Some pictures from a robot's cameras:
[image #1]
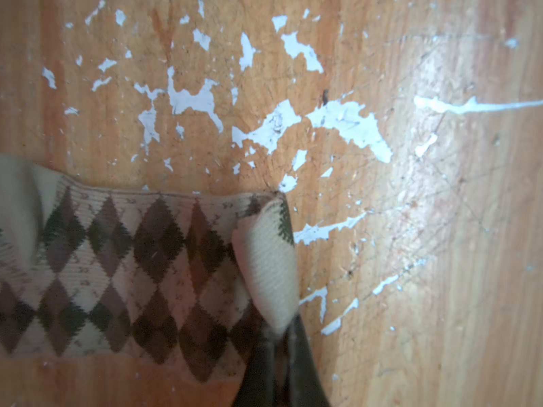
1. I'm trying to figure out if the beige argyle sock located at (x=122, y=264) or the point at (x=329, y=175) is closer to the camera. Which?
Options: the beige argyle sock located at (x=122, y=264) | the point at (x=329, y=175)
the point at (x=329, y=175)
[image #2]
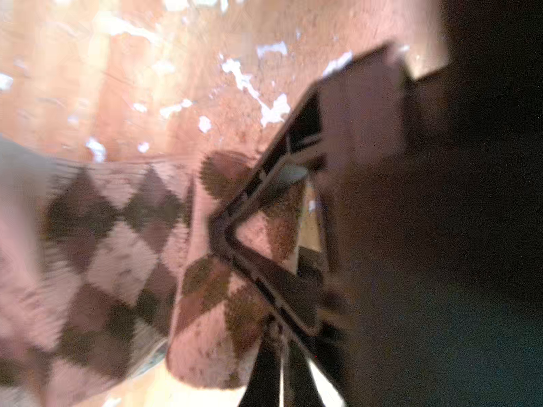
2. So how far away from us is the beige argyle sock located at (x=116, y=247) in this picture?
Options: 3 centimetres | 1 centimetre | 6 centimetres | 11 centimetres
11 centimetres
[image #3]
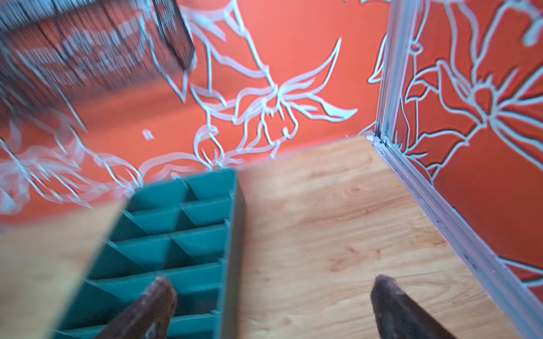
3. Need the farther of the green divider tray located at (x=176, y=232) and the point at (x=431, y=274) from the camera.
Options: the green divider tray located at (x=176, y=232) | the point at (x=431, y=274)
the green divider tray located at (x=176, y=232)
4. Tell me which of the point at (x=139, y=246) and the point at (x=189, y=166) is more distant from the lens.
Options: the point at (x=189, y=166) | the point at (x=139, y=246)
the point at (x=189, y=166)
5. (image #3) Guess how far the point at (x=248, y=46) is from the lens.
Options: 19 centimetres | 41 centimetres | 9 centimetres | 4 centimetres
41 centimetres
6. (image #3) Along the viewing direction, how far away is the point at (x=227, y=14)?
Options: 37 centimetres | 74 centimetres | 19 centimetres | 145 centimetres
37 centimetres
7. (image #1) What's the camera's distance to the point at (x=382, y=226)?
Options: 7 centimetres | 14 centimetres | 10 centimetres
10 centimetres
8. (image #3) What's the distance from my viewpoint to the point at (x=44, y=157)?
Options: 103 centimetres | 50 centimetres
50 centimetres
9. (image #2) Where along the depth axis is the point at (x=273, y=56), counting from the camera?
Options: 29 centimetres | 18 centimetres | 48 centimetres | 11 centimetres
11 centimetres
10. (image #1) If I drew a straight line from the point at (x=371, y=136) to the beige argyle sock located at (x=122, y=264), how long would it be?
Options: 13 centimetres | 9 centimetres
13 centimetres
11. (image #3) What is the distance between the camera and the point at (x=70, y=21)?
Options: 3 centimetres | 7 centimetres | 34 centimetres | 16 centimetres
34 centimetres
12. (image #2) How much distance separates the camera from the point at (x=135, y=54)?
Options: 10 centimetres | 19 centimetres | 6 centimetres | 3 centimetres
10 centimetres
